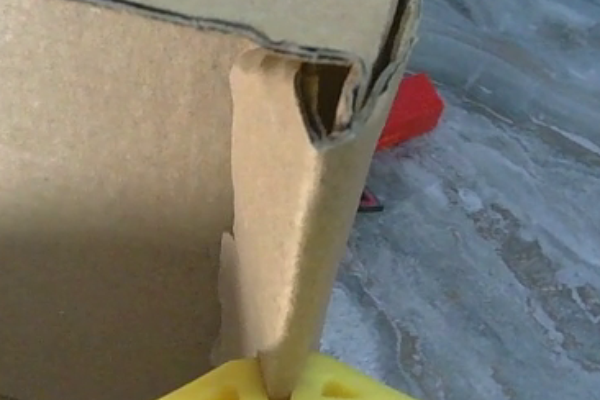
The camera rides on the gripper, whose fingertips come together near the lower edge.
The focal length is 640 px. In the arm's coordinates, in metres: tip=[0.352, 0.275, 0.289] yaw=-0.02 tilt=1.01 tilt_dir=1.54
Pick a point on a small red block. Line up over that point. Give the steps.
Small red block: pixel (407, 107)
Spot straight below the gripper: (276, 395)
Error right in the picture ≈ 0.089 m
Error up in the picture ≈ 0.222 m
Picture right, in the arm's axes = (cos(yaw), sin(yaw)) = (cos(-0.02), sin(-0.02)) = (1.000, -0.020)
Picture up, in the arm's axes = (-sin(yaw), cos(yaw)) = (0.020, 1.000)
Move = error right × picture right + error up × picture up = 0.089 × (1.000, -0.020) + 0.222 × (0.020, 1.000) = (0.093, 0.220) m
Target = tip + move = (0.352, 0.275) + (0.093, 0.220) = (0.445, 0.495) m
Distance to move = √(0.093² + 0.220²) = 0.239 m
Already lined up (within 0.02 m)? 0.239 ≥ 0.02, so no
